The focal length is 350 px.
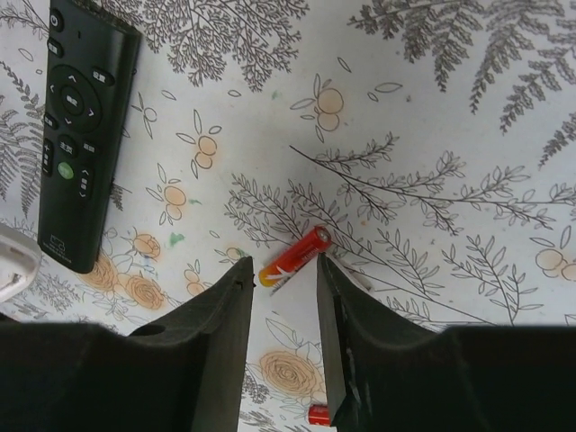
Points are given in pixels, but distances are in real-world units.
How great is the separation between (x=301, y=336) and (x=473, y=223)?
0.359ft

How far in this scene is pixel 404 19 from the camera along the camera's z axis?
0.382 feet

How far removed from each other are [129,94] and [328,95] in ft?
0.30

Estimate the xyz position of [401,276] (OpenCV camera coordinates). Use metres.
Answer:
(0.052, 0.026, 0.161)

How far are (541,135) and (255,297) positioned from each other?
0.15 m

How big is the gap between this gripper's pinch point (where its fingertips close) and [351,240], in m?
0.03

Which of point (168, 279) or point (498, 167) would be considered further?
point (168, 279)

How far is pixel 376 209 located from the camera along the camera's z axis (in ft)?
0.49

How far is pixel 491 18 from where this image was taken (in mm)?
109

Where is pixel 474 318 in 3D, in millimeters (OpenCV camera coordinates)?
(84, 44, 159)

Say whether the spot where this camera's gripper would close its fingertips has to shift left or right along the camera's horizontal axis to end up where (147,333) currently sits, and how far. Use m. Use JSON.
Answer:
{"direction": "left", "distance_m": 0.027}

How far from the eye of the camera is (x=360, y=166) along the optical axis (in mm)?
144

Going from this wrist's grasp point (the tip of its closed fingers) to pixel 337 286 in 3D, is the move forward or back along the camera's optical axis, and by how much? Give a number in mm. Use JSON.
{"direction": "back", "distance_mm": 41}

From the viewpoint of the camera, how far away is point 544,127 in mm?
117

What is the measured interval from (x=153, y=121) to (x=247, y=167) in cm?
5.1

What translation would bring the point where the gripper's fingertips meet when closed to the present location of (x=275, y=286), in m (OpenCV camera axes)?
(-0.005, 0.016, 0.039)

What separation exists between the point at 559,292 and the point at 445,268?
44mm

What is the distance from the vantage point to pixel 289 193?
0.527 feet

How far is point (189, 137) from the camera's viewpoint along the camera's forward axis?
6.46 inches

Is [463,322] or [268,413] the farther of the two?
[268,413]

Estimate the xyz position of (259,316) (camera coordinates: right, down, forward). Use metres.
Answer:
(-0.016, 0.055, 0.203)

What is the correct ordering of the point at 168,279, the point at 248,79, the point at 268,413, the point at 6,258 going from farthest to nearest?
the point at 268,413
the point at 168,279
the point at 248,79
the point at 6,258

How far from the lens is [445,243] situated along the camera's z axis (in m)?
0.15

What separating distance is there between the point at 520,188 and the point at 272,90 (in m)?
0.10

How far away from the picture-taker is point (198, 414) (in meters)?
0.07

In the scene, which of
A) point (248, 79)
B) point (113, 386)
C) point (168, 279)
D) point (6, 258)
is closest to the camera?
point (113, 386)

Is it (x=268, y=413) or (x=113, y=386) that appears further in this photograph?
(x=268, y=413)
